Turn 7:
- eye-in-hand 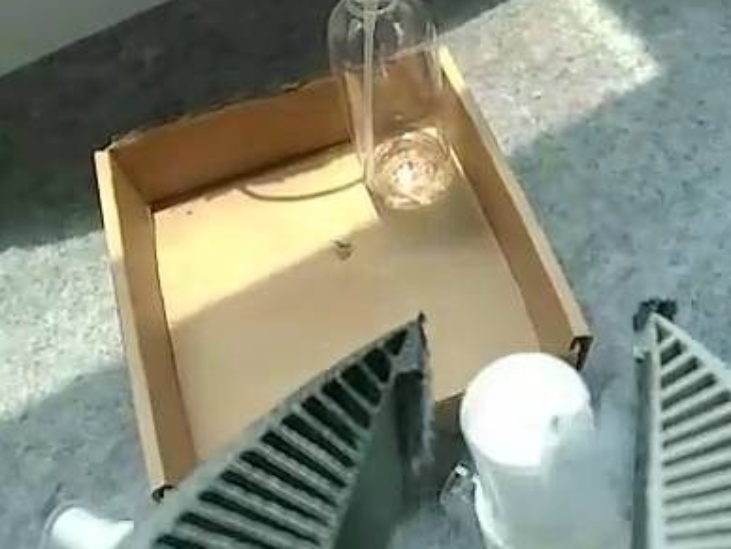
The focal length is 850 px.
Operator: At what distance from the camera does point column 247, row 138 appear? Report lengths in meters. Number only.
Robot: 0.38
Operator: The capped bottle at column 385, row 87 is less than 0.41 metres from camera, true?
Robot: Yes
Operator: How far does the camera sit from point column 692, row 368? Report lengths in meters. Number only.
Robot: 0.11
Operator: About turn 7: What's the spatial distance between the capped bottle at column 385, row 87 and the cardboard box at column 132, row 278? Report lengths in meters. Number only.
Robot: 0.12
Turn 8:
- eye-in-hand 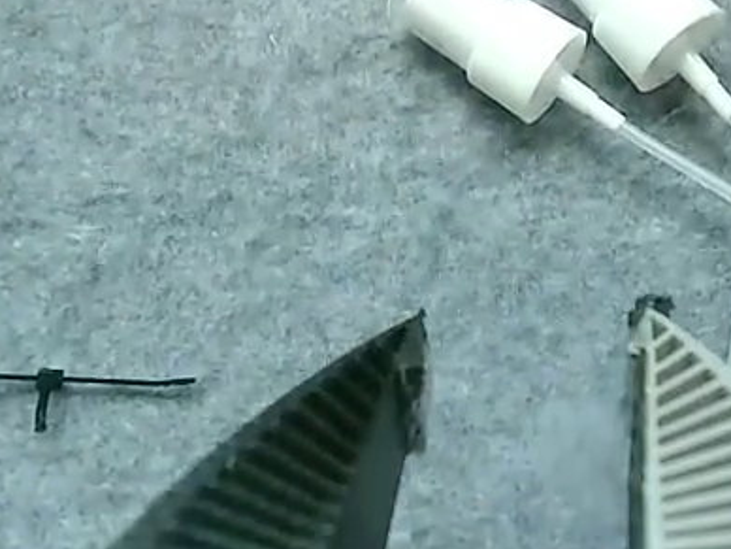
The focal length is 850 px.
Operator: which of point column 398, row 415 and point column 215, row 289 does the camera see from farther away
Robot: point column 215, row 289
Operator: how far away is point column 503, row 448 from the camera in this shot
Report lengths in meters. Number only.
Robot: 0.18
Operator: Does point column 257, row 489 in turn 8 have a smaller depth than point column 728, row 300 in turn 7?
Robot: Yes
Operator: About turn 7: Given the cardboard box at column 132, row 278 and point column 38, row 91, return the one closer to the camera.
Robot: cardboard box at column 132, row 278
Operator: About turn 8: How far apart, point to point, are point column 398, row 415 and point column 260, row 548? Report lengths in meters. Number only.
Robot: 0.04
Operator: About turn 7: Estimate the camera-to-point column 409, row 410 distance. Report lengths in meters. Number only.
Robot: 0.13
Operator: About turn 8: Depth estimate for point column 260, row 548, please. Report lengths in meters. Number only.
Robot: 0.09
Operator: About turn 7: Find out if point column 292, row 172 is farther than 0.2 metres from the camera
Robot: Yes
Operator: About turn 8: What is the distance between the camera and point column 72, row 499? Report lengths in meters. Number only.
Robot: 0.20
